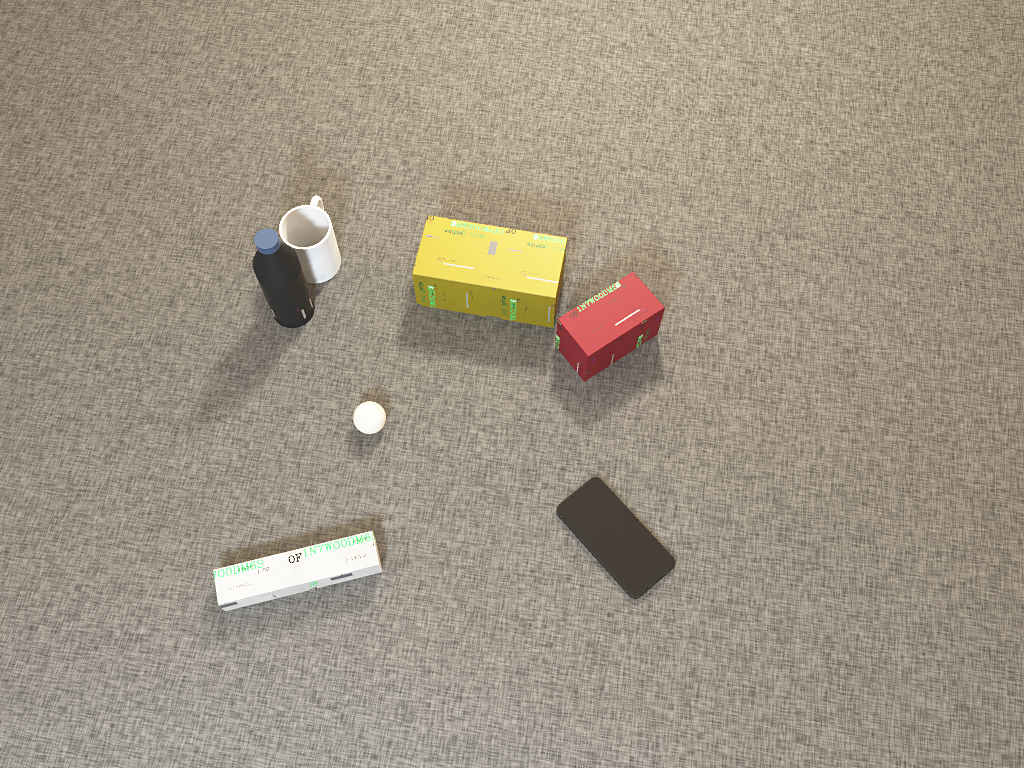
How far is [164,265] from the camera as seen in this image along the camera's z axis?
1514 millimetres

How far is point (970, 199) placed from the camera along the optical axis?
5.134 feet

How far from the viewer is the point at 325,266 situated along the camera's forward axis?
147.3cm

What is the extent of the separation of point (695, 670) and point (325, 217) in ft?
2.518

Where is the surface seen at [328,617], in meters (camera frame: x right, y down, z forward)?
(-0.227, 0.289, 1.306)

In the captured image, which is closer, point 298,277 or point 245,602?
point 245,602

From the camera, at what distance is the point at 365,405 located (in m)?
1.380

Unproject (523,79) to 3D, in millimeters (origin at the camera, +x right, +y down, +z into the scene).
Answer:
(18, -477, 1656)

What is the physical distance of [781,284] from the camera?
1504mm

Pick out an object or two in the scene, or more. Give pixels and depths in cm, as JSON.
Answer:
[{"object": "box", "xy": [608, 326], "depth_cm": 138.6}, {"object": "phone", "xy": [615, 537], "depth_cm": 134.1}]

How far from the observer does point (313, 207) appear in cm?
144.7

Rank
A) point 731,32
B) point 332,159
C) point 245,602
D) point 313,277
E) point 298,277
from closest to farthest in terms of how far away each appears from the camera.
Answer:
point 245,602
point 298,277
point 313,277
point 332,159
point 731,32

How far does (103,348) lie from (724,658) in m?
0.924

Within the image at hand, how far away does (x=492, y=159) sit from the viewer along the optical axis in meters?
1.592

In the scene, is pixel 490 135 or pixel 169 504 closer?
pixel 169 504

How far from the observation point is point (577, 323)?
54.61 inches

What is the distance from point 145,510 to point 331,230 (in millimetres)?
442

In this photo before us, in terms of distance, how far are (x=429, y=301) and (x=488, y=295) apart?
96 mm
